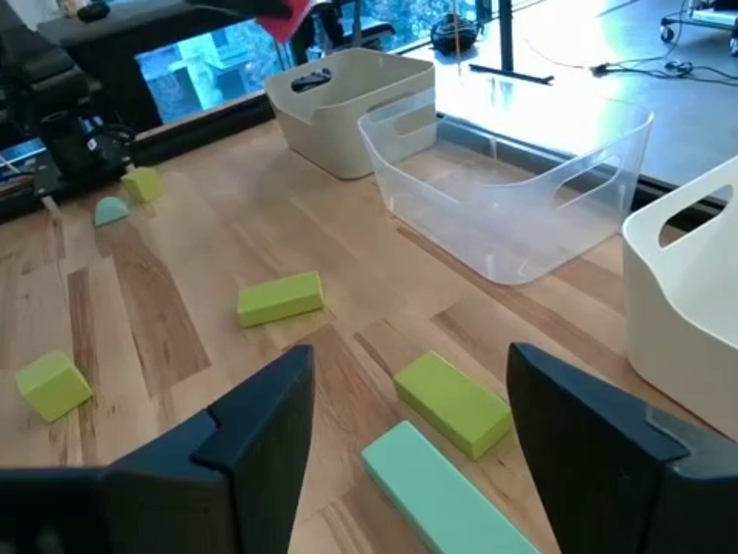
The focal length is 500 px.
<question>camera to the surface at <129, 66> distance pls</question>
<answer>About 99.5 centimetres</answer>
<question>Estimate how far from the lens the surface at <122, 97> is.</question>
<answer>About 101.0 centimetres</answer>
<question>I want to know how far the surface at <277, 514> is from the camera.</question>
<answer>About 7.9 centimetres</answer>
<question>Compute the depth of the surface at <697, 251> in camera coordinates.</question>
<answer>About 27.4 centimetres</answer>
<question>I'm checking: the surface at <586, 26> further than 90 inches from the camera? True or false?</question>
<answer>True</answer>
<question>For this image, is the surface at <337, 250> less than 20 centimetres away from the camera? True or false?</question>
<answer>False</answer>
